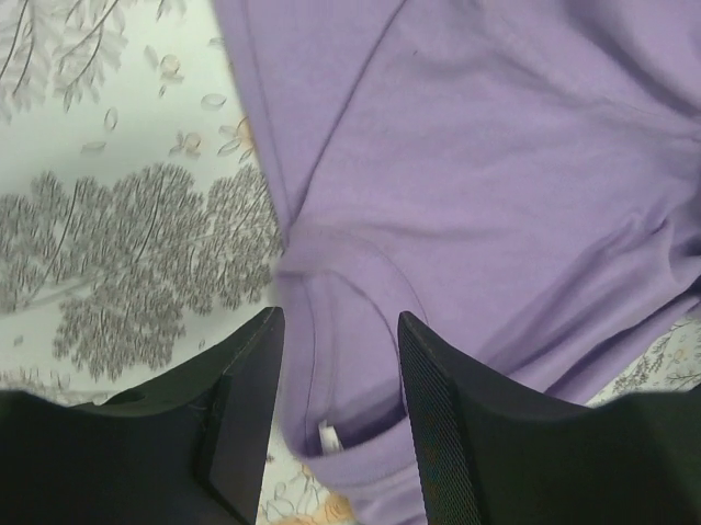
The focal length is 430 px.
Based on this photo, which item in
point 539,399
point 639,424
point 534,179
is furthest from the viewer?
point 534,179

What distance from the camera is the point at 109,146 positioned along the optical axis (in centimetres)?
16.0

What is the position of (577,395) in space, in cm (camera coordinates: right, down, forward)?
(14.1, 8.3, 26.8)

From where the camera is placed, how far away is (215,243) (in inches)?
7.25

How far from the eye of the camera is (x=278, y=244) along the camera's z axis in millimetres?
194

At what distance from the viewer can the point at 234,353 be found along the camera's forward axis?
10.0 centimetres

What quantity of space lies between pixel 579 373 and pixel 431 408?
0.737 feet

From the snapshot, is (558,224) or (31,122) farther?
(558,224)

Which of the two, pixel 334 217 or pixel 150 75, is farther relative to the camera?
pixel 334 217

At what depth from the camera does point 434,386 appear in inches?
3.48

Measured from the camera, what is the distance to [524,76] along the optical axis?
217 millimetres

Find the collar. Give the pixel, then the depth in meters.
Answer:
(329,264), 0.199 meters

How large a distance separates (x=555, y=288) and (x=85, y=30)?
267 millimetres

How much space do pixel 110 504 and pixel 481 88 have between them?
8.55 inches

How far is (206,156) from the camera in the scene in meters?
0.173

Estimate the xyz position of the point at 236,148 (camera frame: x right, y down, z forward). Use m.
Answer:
(-0.047, -0.047, 0.177)

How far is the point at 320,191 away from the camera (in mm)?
194

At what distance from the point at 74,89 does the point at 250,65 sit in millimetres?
65
